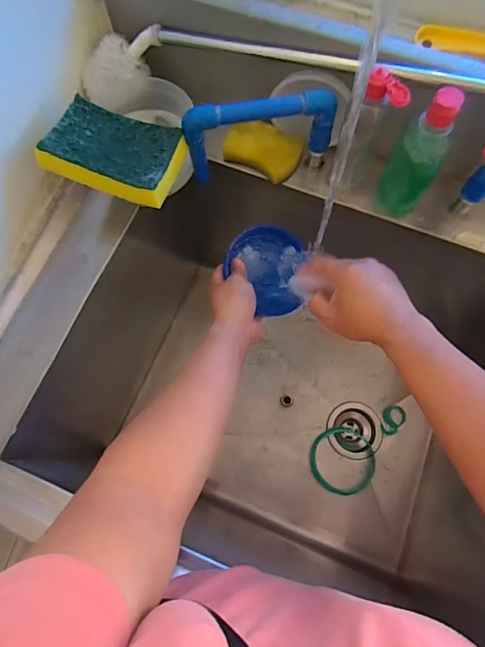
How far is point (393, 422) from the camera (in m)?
0.82
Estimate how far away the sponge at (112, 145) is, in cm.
45.4
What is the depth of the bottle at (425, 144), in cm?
46.4
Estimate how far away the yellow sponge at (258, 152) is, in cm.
53.6
